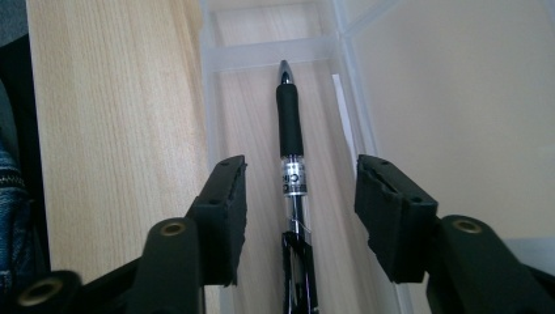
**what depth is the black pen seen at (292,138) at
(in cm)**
14.4 cm

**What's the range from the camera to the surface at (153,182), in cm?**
14.5 cm

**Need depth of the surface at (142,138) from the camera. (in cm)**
15.0 cm

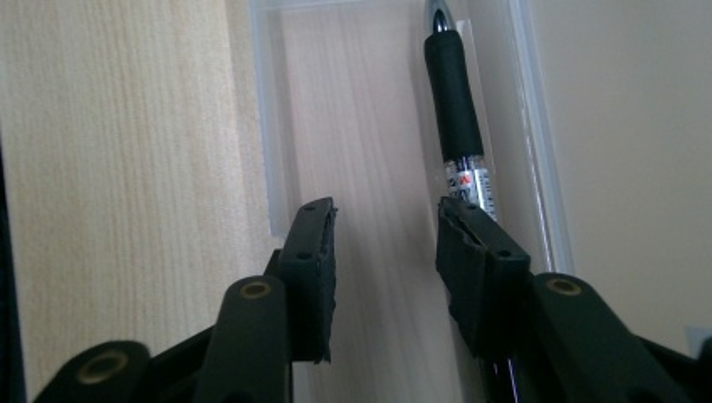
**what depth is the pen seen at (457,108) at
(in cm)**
10.9 cm

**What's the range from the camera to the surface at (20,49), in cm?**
11.4 cm

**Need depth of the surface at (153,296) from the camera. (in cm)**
10.9 cm

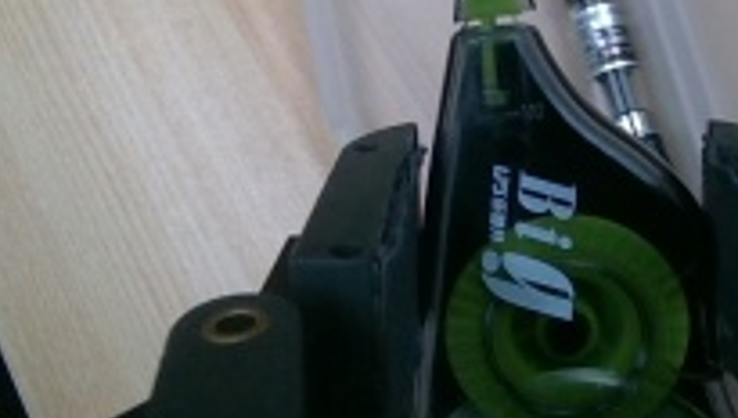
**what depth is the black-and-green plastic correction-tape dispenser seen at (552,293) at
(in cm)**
8.6 cm

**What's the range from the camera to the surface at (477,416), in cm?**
8.8 cm

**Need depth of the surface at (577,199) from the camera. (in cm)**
8.7 cm

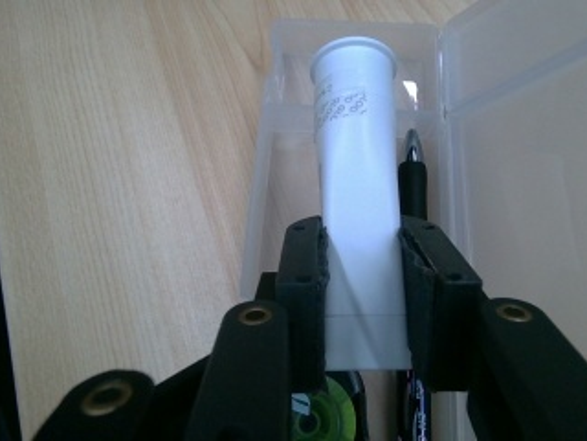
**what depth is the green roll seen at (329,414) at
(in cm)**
12.5 cm

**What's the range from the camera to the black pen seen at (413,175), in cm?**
15.3 cm

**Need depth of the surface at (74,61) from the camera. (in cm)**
19.2 cm

